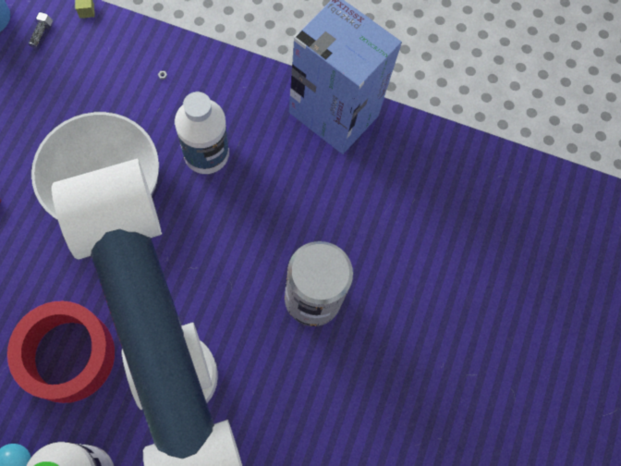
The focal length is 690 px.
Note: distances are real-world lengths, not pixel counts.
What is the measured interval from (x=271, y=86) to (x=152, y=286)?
42.1 cm

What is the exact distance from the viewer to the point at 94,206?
1.788 ft

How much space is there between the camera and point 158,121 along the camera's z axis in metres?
0.876

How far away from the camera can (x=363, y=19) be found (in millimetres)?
746

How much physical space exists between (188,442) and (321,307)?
0.687 ft

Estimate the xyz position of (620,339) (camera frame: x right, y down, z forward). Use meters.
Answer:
(0.357, 0.123, 0.823)

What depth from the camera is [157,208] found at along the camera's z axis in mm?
839

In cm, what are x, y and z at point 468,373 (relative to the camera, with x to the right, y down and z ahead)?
(17.9, 15.9, 79.9)

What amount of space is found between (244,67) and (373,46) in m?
0.232

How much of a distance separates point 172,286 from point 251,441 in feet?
0.654

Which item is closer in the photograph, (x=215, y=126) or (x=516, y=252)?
(x=215, y=126)

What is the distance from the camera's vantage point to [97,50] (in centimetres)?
90.4

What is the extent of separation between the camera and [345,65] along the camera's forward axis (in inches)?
28.60

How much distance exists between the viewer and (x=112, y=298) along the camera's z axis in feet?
1.829

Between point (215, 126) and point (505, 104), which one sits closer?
point (215, 126)

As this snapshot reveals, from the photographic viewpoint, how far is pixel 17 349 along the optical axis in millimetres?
727
